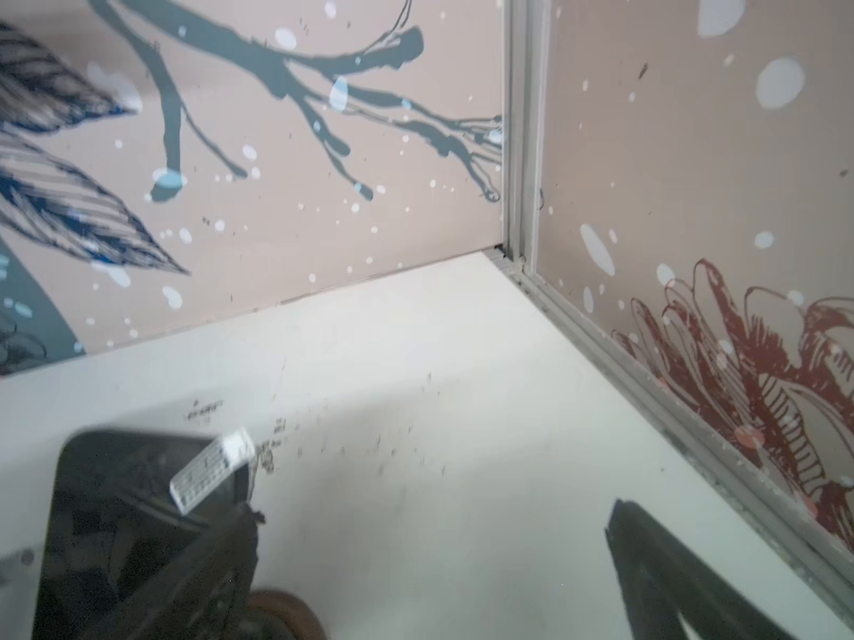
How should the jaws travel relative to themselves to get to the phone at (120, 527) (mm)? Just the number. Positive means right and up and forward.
[-104, -25, 16]

